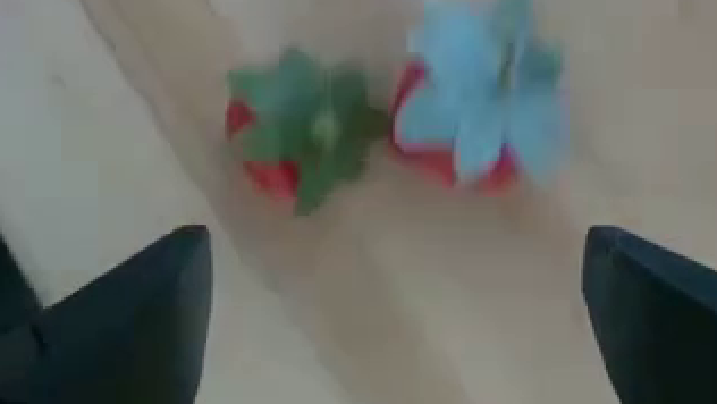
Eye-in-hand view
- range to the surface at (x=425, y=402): 18.0 centimeters.
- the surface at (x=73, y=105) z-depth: 20.4 centimeters.
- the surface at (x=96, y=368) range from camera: 6.7 centimeters.
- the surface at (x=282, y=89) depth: 15.1 centimeters.
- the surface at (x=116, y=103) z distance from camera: 19.9 centimeters.
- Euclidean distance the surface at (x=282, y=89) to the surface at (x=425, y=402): 8.2 centimeters.
